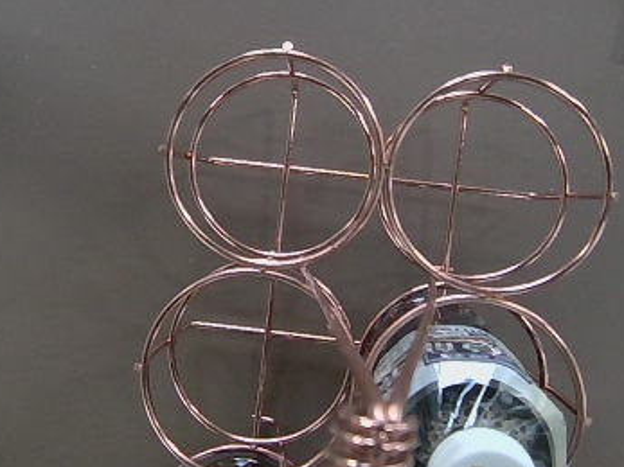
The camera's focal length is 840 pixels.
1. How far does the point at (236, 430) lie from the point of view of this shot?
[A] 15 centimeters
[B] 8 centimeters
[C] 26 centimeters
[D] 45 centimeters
[D] 45 centimeters
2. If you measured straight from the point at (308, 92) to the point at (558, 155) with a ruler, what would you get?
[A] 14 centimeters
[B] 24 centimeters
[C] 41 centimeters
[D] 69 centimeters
[A] 14 centimeters
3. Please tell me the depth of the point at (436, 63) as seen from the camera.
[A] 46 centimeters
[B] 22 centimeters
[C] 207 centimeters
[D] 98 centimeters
[A] 46 centimeters
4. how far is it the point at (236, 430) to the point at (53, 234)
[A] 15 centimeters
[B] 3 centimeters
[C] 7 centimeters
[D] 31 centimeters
[A] 15 centimeters
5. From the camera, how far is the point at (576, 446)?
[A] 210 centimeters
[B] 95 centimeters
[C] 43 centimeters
[C] 43 centimeters
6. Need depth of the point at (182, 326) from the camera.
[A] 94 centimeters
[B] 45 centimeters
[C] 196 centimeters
[B] 45 centimeters
